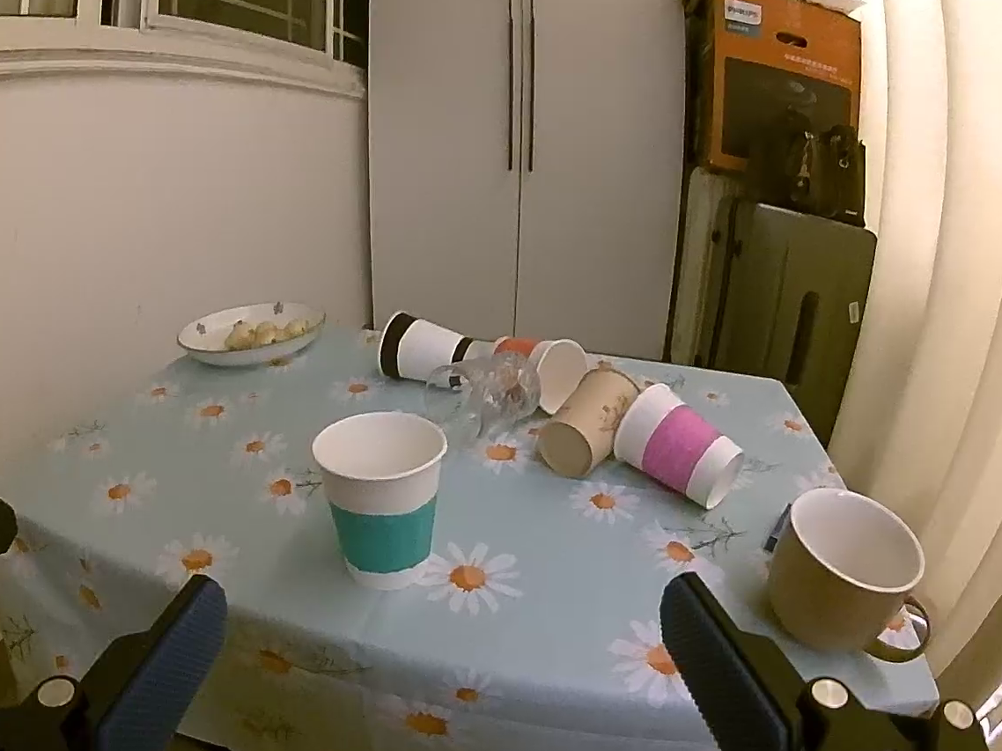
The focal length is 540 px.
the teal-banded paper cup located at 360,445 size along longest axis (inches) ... 4.1
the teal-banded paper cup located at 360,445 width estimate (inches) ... 2.5
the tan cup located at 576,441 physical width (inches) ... 2.0
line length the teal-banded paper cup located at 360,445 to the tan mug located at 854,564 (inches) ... 13.2
